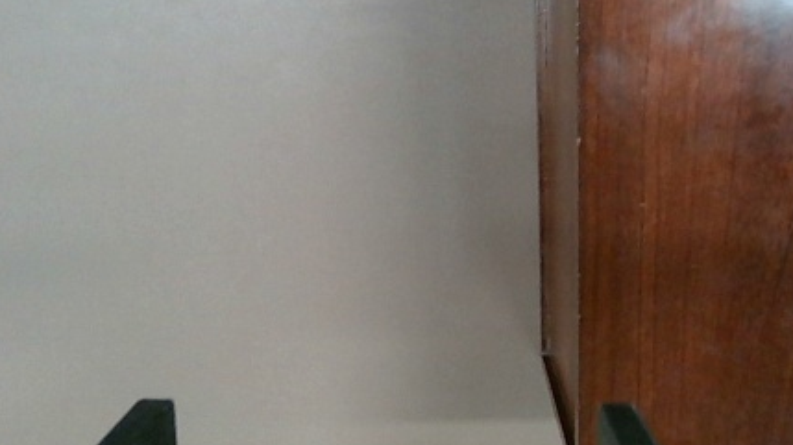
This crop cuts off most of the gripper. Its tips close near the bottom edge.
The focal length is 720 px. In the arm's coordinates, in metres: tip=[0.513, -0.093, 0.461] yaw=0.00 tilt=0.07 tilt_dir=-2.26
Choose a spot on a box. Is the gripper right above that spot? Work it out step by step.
Box: at (775, 198)
Going straight down, the gripper lands at: (443, 165)
Gap right in the image ≈ 0.196 m
Gap up in the image ≈ 0.006 m (measured parallel to the ground, though from here the point appears below the landing spot)
Image right, in the arm's axes = (cos(yaw), sin(yaw)) = (cos(0.00), sin(0.00)) = (1.000, 0.000)
Image up, in the arm's axes = (-sin(yaw), cos(yaw)) = (0.000, 1.000)
Move = gap right * image right + gap up * image up = 0.196 * (1.000, 0.000) + 0.006 * (0.000, 1.000) = (0.196, 0.006) m
New position = tip + move = (0.513, -0.093) + (0.196, 0.006) = (0.709, -0.087) m
Distance to move = sqrt(0.196^2 + 0.006^2) = 0.196 m
Lined up (within 0.02 m)? 0.196 >= 0.02, so no
